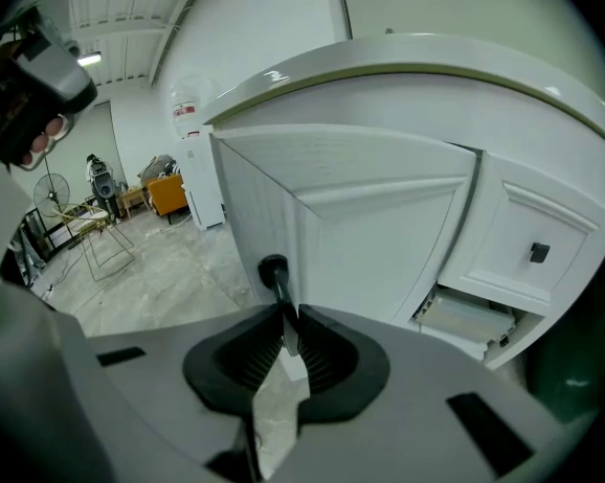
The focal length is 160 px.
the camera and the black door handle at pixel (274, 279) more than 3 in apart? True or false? True.
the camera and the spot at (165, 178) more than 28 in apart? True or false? True.
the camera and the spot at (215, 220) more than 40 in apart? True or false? True.
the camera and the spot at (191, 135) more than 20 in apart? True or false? True.
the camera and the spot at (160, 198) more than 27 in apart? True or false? True.
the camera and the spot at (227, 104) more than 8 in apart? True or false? True.
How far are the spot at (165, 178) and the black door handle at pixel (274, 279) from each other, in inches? 81.4
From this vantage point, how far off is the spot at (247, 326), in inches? 3.0
